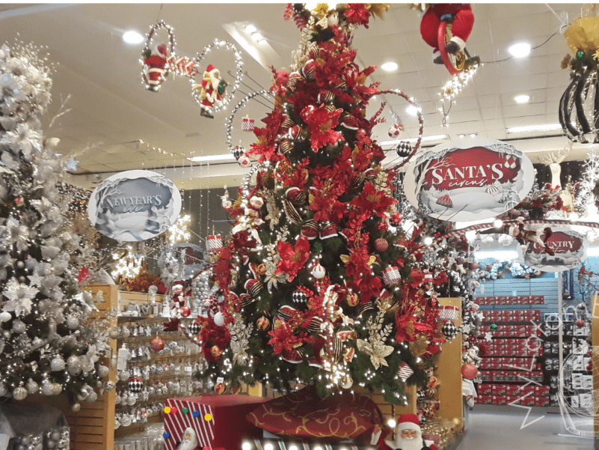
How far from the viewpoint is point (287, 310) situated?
3120mm

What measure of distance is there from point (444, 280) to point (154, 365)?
3.33m

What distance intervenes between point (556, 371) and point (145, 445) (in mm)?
7750

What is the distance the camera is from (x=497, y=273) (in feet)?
34.6

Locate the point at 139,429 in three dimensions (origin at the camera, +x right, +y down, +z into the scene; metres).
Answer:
(-1.55, 1.98, 5.86)

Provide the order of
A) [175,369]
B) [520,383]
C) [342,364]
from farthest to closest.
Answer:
[520,383] → [175,369] → [342,364]

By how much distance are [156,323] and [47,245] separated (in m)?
1.88

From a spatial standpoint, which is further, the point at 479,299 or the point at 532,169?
the point at 479,299

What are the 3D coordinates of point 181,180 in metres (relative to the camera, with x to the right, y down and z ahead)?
(-2.28, -0.85, 11.66)

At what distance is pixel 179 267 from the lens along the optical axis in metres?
7.41

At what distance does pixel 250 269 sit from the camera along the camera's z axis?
11.0 feet

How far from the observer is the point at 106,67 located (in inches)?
267

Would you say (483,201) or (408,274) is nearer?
(408,274)

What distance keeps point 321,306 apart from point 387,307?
1.21 ft

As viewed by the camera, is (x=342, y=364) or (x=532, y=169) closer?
(x=342, y=364)

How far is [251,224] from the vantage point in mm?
3407

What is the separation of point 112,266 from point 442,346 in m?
3.90

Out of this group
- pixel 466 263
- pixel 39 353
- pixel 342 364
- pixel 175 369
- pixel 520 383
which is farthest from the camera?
pixel 520 383

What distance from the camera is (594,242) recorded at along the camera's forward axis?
985 cm

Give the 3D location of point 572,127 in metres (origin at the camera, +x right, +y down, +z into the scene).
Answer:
(1.28, -0.46, 2.87)

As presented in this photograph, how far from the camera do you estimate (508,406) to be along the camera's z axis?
35.5ft

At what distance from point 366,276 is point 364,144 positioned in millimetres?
749

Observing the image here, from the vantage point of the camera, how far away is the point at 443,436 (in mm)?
6003
